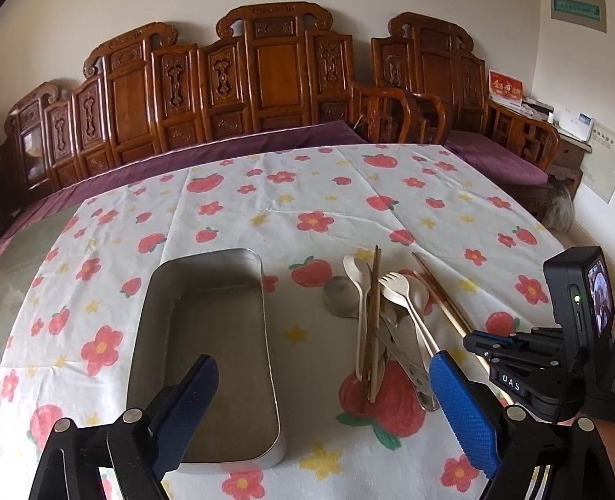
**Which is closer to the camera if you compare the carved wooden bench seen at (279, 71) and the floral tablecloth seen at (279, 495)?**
the floral tablecloth

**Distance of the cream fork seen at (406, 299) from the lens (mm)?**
approx. 268 mm

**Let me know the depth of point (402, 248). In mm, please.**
approx. 368 mm

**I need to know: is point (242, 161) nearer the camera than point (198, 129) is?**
yes

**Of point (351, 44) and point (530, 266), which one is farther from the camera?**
point (351, 44)

